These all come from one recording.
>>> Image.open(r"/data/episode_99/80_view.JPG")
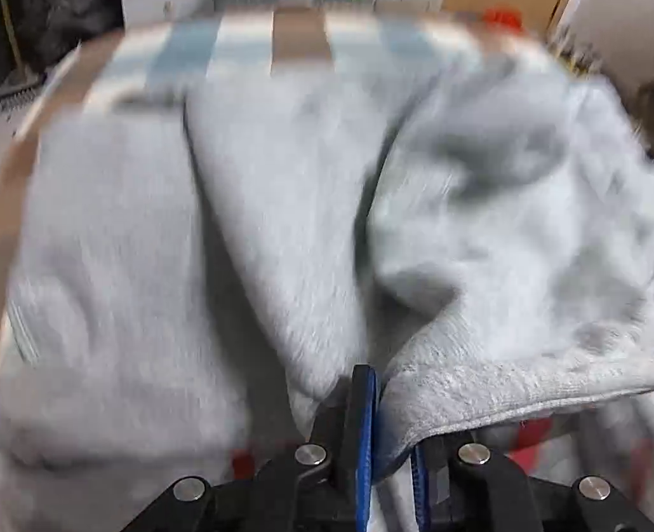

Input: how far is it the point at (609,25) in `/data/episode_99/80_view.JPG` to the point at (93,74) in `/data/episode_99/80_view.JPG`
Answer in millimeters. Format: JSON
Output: {"answer_mm": 2129}
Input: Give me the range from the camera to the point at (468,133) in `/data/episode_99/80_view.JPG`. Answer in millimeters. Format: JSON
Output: {"answer_mm": 223}
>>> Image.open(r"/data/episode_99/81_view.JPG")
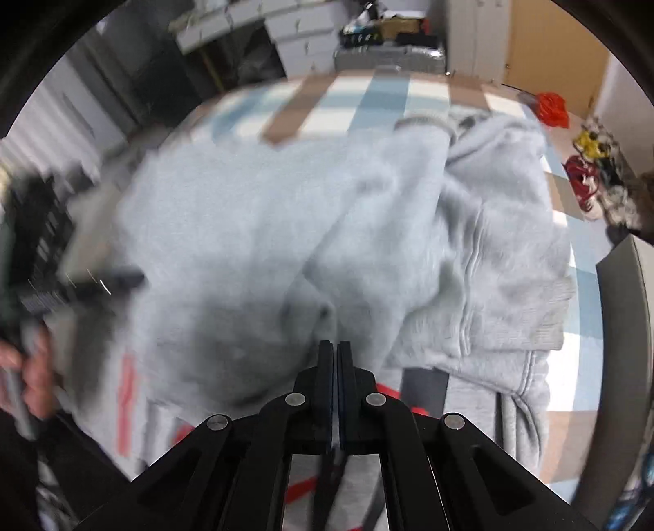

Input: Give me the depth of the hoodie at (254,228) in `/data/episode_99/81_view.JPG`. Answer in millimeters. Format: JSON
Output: {"answer_mm": 165}
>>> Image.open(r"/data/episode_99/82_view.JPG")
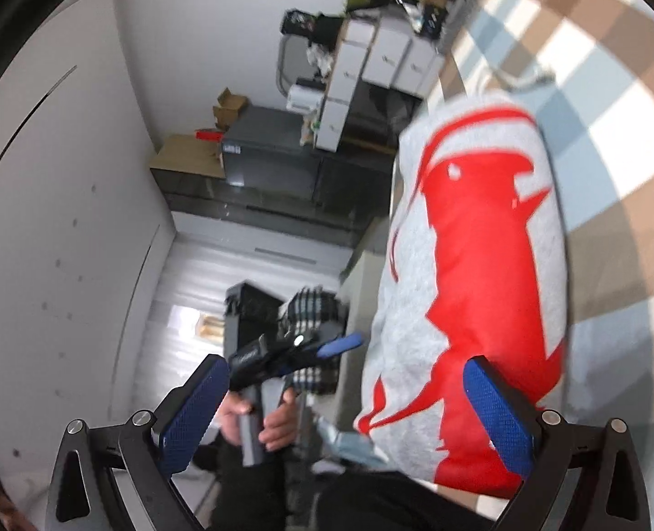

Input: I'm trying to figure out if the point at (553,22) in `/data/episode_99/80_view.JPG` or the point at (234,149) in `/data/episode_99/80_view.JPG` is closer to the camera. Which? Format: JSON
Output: {"answer": "point at (234,149) in `/data/episode_99/80_view.JPG`"}
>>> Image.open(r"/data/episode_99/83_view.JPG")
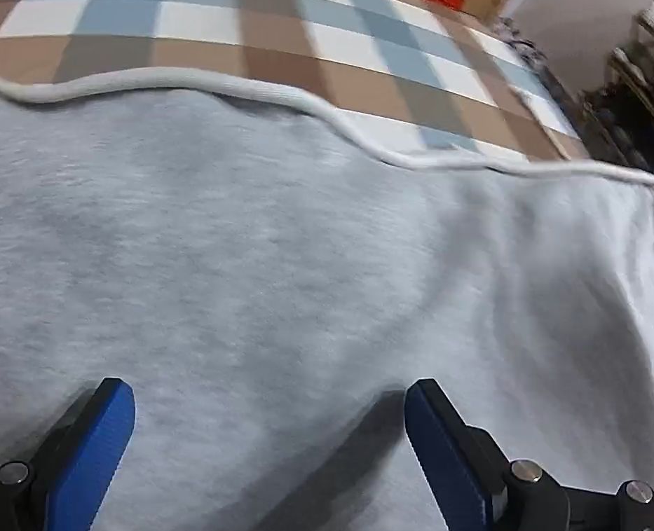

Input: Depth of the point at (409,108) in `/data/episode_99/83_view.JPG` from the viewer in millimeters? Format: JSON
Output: {"answer_mm": 298}
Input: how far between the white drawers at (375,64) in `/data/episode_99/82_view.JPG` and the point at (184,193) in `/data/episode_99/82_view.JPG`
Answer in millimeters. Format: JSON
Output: {"answer_mm": 2168}
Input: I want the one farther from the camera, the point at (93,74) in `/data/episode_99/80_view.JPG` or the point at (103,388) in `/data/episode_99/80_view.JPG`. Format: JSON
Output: {"answer": "point at (93,74) in `/data/episode_99/80_view.JPG`"}
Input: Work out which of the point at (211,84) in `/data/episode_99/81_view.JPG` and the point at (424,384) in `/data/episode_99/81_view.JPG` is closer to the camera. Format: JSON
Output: {"answer": "point at (424,384) in `/data/episode_99/81_view.JPG`"}
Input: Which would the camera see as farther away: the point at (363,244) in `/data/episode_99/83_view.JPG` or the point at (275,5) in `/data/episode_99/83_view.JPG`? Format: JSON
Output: {"answer": "point at (275,5) in `/data/episode_99/83_view.JPG`"}
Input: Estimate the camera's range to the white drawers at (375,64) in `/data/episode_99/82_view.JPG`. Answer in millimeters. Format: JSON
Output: {"answer_mm": 1154}
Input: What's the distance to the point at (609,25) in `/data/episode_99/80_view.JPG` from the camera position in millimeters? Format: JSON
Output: {"answer_mm": 1277}
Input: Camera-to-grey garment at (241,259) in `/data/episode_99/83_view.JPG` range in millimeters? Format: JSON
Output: {"answer_mm": 144}
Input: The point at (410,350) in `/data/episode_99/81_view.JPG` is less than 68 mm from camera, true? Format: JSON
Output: {"answer": false}
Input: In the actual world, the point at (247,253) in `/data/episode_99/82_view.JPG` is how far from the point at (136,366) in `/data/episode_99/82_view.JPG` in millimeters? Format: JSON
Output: {"answer_mm": 2078}
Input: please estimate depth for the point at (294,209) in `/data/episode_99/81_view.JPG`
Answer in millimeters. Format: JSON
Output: {"answer_mm": 162}
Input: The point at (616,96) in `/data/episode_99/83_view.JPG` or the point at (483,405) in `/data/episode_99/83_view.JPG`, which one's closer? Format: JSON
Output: {"answer": "point at (483,405) in `/data/episode_99/83_view.JPG`"}
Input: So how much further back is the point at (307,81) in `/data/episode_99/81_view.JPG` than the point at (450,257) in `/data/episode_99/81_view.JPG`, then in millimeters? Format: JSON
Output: {"answer_mm": 229}
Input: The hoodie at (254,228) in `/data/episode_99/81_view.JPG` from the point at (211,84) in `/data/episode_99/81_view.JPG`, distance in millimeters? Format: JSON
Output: {"answer_mm": 1771}
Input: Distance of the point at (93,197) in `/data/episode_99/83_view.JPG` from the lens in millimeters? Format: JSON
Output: {"answer_mm": 136}
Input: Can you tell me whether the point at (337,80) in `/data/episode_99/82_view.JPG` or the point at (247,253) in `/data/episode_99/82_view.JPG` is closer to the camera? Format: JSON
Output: {"answer": "point at (337,80) in `/data/episode_99/82_view.JPG`"}
